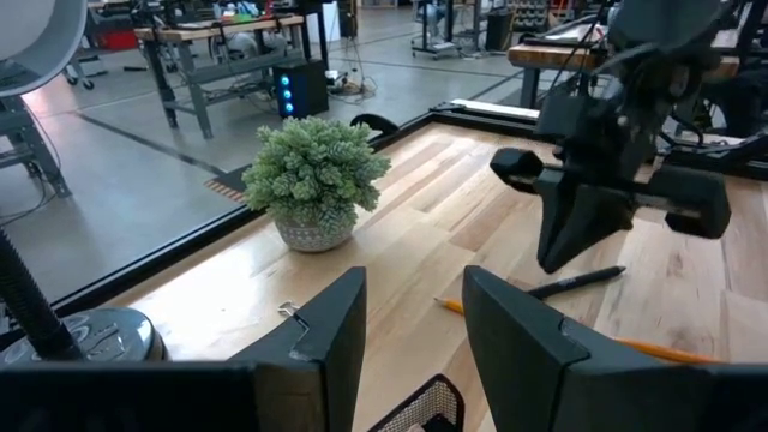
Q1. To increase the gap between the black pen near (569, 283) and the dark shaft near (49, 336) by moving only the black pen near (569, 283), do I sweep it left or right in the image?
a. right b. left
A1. a. right

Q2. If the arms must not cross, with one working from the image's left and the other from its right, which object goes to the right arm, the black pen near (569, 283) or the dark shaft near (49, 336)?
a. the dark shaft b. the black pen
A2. b. the black pen

